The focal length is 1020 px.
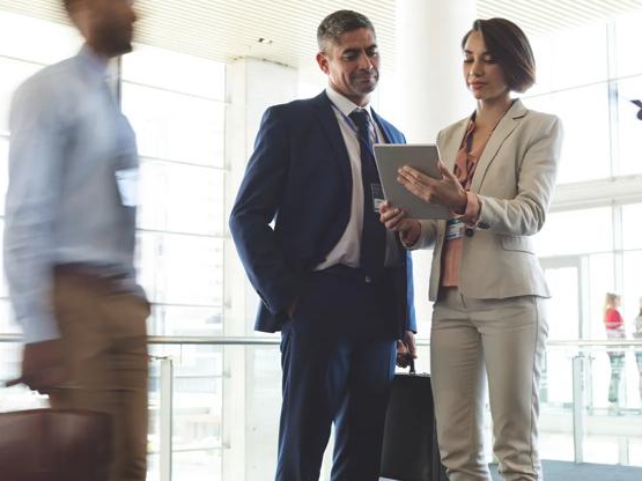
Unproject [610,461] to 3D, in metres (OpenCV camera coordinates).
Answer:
(2.00, 1.53, 7.01)

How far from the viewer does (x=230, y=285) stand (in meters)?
16.1

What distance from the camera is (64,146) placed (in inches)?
77.2

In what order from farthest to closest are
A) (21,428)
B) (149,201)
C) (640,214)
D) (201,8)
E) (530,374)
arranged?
(640,214)
(201,8)
(530,374)
(149,201)
(21,428)

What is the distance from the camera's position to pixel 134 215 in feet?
6.78

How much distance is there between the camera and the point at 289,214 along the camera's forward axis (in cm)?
312

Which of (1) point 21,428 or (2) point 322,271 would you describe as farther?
(2) point 322,271

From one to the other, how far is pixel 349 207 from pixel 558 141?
65cm

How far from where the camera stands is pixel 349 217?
309 centimetres

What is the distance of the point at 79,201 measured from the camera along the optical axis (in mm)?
1963

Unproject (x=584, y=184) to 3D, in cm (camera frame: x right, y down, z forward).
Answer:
(406, -86, 1561)

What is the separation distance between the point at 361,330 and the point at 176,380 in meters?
1.82

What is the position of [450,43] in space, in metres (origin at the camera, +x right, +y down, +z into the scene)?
(0.99, -1.51, 7.82)

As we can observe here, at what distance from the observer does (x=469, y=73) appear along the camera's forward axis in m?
3.05

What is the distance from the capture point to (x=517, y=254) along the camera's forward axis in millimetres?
2877

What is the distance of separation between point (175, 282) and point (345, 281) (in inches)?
509

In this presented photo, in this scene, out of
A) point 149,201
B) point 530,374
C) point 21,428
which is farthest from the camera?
point 530,374

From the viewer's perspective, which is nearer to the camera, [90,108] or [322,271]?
[90,108]

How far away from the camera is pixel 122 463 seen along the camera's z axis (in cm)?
201

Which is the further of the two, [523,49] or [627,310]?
[627,310]

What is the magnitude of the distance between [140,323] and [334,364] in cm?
110

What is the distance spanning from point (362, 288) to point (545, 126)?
0.72 metres

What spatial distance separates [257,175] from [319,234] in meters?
0.26
